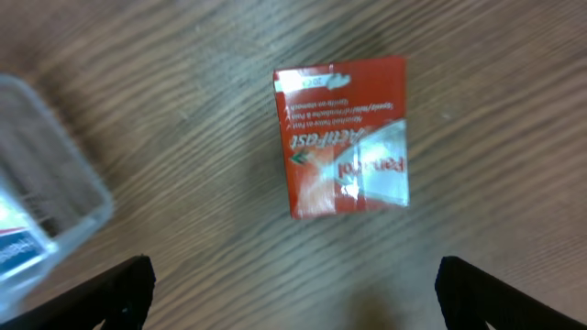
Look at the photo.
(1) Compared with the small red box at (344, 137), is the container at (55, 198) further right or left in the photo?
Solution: left
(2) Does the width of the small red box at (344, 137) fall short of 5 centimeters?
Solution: No.
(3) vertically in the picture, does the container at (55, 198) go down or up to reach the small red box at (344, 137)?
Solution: up
